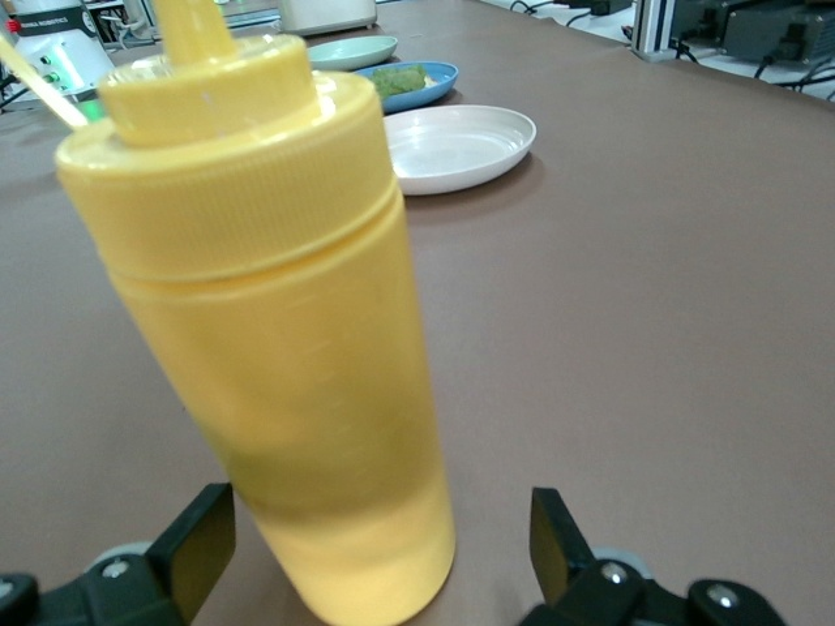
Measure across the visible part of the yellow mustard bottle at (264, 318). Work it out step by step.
Actual size ≈ 5.5 cm
Endpoints: (163, 369), (408, 247)
Apparent size = √((408 − 163)² + (369 − 247)²) = 274 px
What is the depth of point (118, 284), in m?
0.089
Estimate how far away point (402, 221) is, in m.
0.104
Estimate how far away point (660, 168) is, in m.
0.425
